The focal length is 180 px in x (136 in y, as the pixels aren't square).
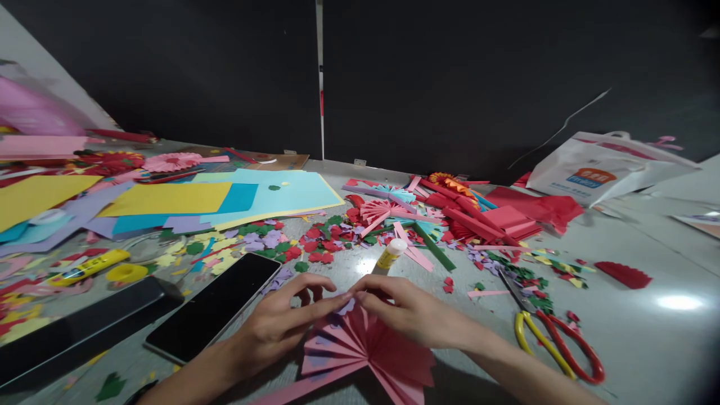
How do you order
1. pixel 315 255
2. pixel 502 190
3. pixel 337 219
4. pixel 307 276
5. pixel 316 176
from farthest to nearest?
pixel 502 190, pixel 316 176, pixel 337 219, pixel 315 255, pixel 307 276

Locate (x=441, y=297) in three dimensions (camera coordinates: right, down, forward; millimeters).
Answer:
(143, 230, 319)

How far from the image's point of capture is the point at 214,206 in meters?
0.423

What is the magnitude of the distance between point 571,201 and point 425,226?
0.545 meters

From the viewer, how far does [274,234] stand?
38.1 centimetres

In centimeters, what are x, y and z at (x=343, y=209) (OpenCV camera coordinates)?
(-5.4, 2.7, 48.3)

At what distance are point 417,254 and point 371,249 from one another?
10.3 cm

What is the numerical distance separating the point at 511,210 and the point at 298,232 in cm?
64.0

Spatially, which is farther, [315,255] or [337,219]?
[337,219]

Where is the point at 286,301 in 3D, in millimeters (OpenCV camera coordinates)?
(-86, 148, 198)

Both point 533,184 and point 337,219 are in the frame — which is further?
point 533,184

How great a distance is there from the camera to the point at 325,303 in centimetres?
20.0

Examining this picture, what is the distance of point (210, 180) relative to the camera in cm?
50.7

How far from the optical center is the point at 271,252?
347mm

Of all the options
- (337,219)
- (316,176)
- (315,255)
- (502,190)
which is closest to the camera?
(315,255)

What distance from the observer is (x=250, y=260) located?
0.587m

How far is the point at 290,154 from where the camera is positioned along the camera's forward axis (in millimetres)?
699

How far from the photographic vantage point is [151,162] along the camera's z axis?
0.550m

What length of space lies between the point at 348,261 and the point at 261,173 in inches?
17.78

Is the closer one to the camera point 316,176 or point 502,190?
point 316,176

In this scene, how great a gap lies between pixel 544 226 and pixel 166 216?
0.988 metres

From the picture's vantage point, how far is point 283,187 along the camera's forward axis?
50.9 centimetres

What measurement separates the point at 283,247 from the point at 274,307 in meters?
0.186
